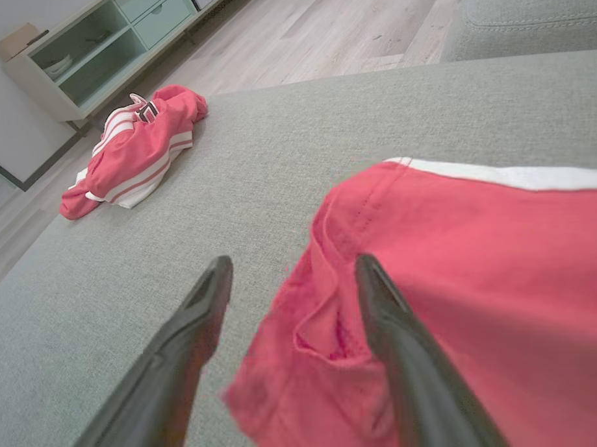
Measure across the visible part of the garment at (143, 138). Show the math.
Physical span ≈ 21.4 cm
Edge pixels: (73, 219), (186, 89)
Span in the image = √((186 − 73)² + (219 − 89)²) = 172 px
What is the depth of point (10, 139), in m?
1.693
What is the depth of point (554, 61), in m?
0.225
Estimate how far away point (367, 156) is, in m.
0.226
